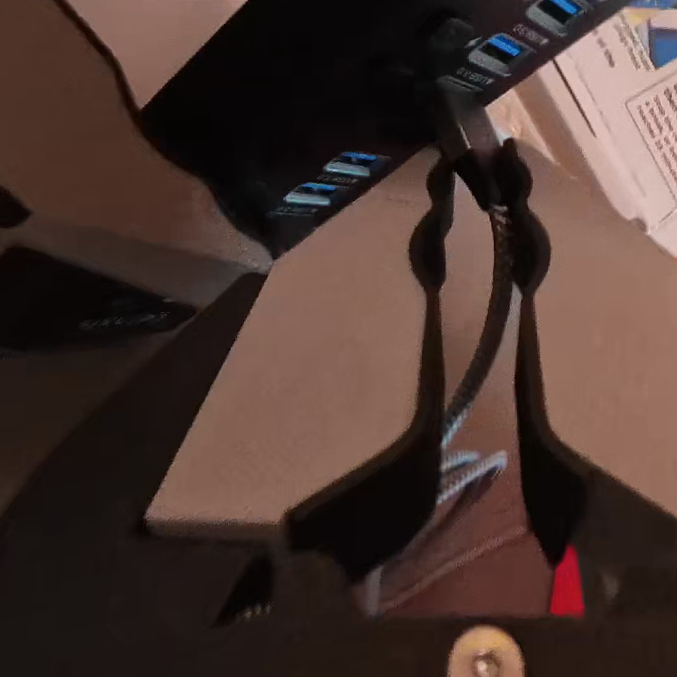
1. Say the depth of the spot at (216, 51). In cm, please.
~11.9 centimeters
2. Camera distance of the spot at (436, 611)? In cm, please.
~27.3 centimeters
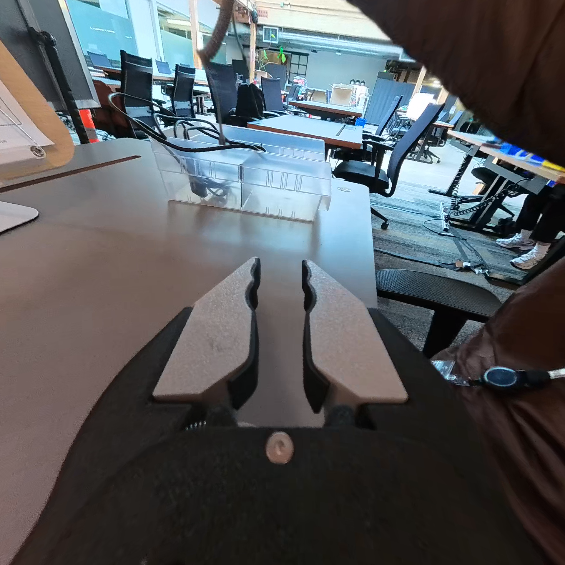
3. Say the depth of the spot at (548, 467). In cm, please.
~18.2 centimeters
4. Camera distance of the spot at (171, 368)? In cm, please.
~7.0 centimeters
